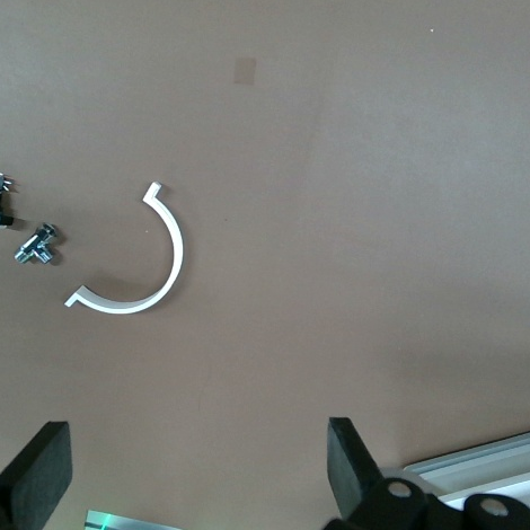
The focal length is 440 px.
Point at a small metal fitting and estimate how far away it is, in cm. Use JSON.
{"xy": [36, 247], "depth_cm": 54.9}
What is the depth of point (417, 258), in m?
0.55
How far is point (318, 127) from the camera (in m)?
0.52
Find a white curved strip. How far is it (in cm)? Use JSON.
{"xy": [84, 296], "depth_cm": 56.1}
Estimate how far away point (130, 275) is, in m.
0.56
